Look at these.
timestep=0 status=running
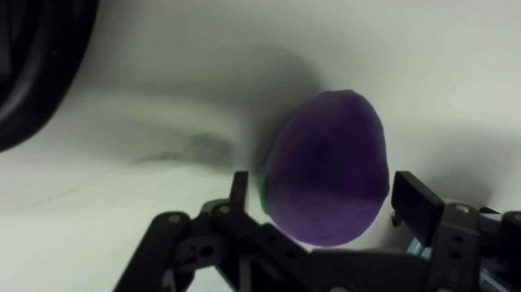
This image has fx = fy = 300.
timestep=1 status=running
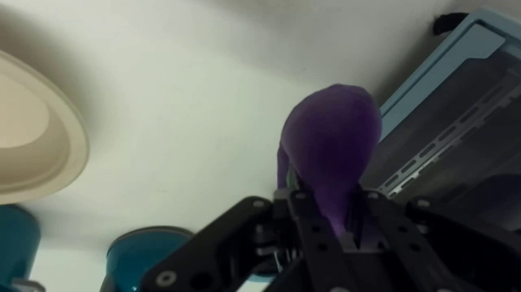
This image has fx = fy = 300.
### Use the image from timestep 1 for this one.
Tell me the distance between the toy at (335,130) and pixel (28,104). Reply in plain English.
Around 23.3 cm.

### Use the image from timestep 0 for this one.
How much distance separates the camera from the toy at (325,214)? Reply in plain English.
Roughly 13.2 cm from the viewpoint.

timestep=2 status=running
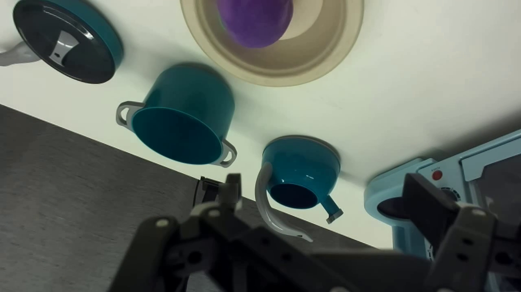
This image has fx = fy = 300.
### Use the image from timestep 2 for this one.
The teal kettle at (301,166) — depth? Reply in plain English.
Approximately 40.7 cm.

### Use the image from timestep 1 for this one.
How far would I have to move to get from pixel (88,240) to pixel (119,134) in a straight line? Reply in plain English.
18.1 cm or so.

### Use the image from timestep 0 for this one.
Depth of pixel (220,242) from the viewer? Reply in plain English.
Its depth is about 11.4 cm.

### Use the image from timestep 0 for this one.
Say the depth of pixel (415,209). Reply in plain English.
Pixel (415,209) sits about 13.9 cm away.

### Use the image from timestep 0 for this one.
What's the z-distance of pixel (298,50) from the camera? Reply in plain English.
The camera is 16.3 cm from pixel (298,50).

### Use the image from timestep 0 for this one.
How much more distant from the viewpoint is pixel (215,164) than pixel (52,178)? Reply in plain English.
It's 3.3 cm farther away.

